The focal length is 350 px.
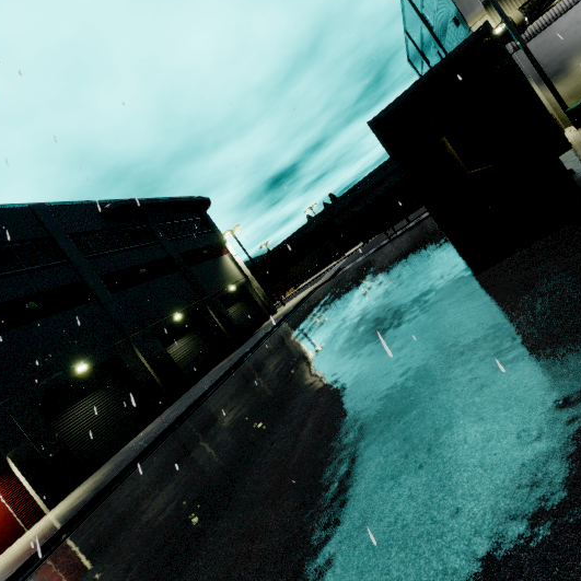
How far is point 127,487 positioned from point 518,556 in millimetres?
11797

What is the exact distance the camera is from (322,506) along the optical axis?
396cm

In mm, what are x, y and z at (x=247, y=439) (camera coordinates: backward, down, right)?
(-7688, 3219, -903)

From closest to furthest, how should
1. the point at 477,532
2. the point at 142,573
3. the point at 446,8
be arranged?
the point at 477,532 → the point at 142,573 → the point at 446,8

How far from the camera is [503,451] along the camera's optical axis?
296 centimetres

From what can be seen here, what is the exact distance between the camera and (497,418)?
11.0 feet

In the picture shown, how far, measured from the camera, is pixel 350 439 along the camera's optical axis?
4834 millimetres

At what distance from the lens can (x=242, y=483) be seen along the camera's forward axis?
19.3 ft

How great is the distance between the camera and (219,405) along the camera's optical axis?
13297 millimetres

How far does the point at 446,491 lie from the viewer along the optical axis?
2.99 m

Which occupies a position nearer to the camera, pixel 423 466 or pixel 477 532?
pixel 477 532

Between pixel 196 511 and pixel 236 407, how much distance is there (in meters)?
4.99

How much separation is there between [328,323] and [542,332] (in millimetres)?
9818

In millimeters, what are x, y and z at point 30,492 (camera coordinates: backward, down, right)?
(-15001, 8288, -10621)

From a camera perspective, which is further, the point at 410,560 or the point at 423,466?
the point at 423,466

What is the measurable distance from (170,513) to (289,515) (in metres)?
3.76

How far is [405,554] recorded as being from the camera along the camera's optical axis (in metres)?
2.74

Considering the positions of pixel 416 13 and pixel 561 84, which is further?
pixel 416 13

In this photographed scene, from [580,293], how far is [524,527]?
10.6 feet

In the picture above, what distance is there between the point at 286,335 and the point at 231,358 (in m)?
6.91

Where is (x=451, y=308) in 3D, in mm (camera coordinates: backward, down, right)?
(-6695, 343, 3146)

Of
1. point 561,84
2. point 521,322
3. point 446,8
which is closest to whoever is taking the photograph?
point 521,322

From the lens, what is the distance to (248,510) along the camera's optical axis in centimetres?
496
